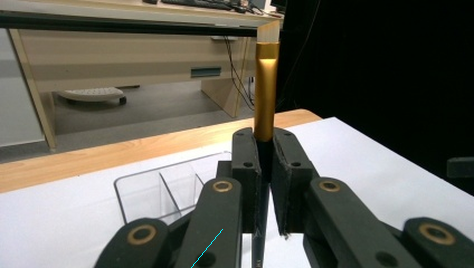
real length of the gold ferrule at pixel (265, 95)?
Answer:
39 millimetres
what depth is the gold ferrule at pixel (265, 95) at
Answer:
94 millimetres
